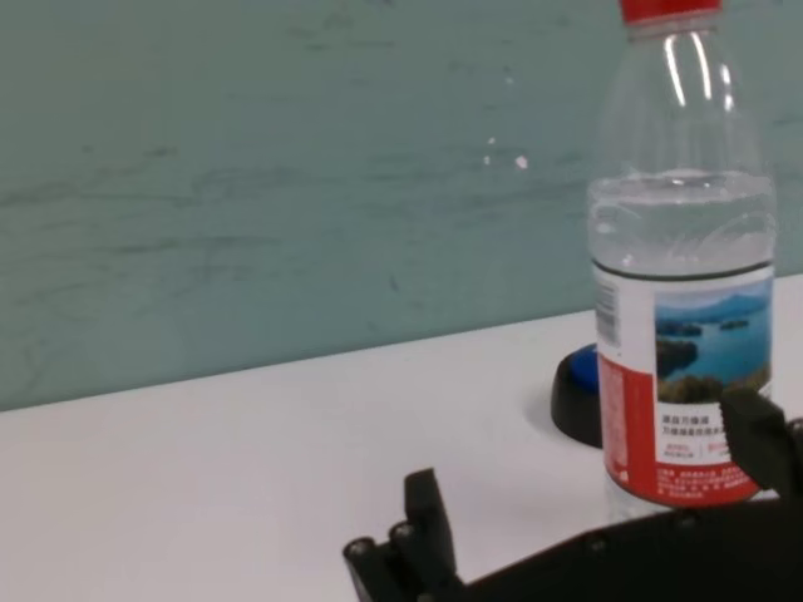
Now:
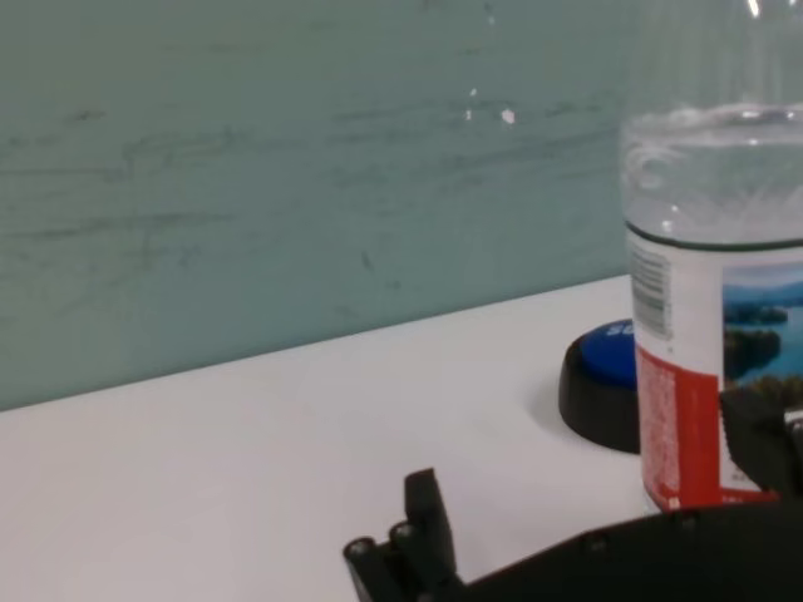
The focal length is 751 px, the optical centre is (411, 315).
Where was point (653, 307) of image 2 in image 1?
[608, 323]
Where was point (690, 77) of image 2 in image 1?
[636, 151]
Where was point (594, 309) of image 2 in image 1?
[591, 333]
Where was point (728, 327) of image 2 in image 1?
[659, 338]
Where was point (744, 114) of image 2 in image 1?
[674, 181]
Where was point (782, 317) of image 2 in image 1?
[698, 331]
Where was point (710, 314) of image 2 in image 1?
[646, 327]
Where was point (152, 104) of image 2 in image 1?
[218, 144]
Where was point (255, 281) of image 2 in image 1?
[296, 297]
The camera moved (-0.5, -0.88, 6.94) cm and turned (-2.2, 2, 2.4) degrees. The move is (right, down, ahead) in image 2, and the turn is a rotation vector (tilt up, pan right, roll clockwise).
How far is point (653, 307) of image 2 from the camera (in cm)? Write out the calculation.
Same point in image 1: (608, 323)
Lens distortion: small
Corrected for the turn = (608, 323) rotated by (2.2, -2, -2.4) degrees = (580, 287)
Parallax in x = 580 - 653 = -73 px
Pixels from centre = 580 - 411 = 169 px
Depth = (focal length * move right - pixels from centre * move ahead) / parallax = (751 * (-0.5) - 169 * 6.94) / (-73) = (-375.5 - 1172.86) / (-73) = -1548.36 / (-73) = 21.2 cm
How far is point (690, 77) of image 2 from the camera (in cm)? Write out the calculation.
Same point in image 1: (636, 151)
Lens distortion: small
Corrected for the turn = (636, 151) rotated by (2.2, -2, -2.4) degrees = (602, 113)
Parallax in x = 602 - 690 = -88 px
Pixels from centre = 602 - 411 = 191 px
Depth = (focal length * move right - pixels from centre * move ahead) / parallax = (751 * (-0.5) - 191 * 6.94) / (-88) = (-375.5 - 1325.54) / (-88) = -1701.04 / (-88) = 19.3 cm
